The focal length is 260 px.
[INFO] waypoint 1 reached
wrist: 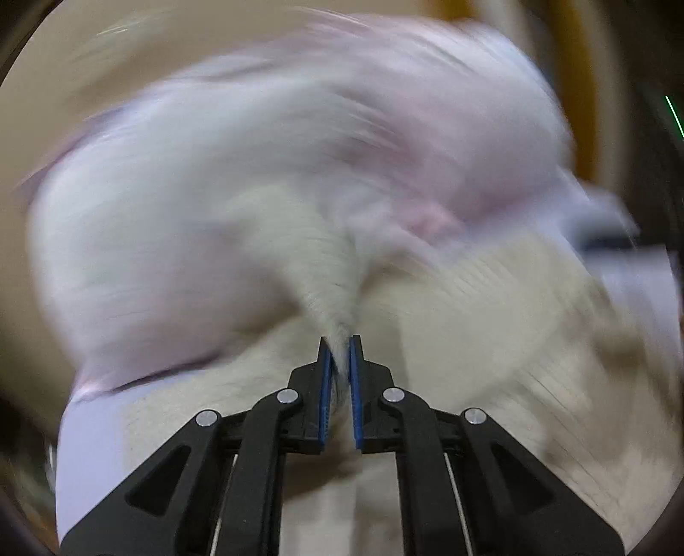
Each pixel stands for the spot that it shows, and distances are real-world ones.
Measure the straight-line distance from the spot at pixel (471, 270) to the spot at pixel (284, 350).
About 213 millimeters apart.

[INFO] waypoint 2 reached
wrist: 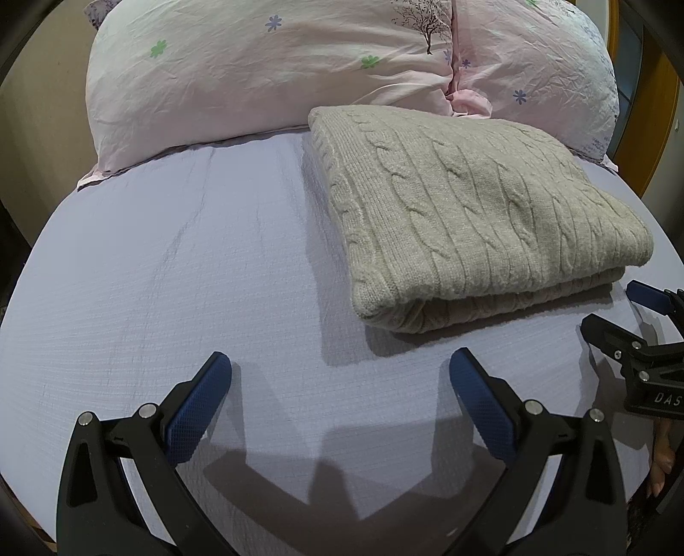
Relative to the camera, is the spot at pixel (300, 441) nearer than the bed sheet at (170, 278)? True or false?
true

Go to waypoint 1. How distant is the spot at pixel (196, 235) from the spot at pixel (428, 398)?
233 millimeters or so.

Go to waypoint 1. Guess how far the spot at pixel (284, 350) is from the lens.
232 millimeters, roughly.

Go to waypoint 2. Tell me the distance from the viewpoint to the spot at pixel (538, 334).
The spot at pixel (538, 334) sits about 112 millimeters away.

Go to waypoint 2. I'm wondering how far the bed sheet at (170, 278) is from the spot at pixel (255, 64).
It comes to 225 millimeters.

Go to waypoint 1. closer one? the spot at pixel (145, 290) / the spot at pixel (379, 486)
Pretty sure it's the spot at pixel (379, 486).

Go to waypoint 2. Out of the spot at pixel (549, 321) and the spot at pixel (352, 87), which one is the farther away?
Farther: the spot at pixel (352, 87)

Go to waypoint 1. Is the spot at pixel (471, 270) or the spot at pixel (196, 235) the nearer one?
It's the spot at pixel (196, 235).

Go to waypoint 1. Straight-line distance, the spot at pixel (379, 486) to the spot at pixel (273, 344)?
About 161 millimeters apart.

